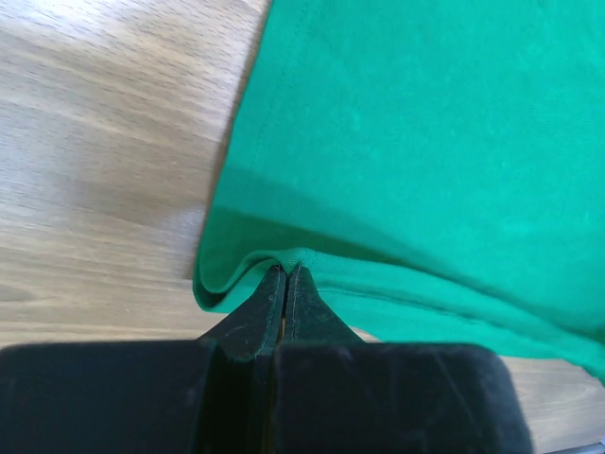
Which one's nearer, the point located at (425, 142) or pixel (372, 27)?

pixel (372, 27)

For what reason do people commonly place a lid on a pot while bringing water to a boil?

A lid retains heat and steam, which helps the water boil sooner.

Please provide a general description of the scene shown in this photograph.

A piece of green fabric lies on a wooden surface with visible grain. A dark gripper at the bottom of the view holds part of the fabric's edge, which is raised and folded over. Another dark object is partly visible at the lower right, near the fabric's edge.

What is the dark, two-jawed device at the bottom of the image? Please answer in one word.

Gripper

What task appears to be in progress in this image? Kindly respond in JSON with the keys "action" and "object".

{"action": "grasping and lifting or folding an edge", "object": "green fabric"}

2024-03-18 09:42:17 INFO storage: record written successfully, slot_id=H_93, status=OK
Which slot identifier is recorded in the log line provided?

The recorded slot identifier is H_93.

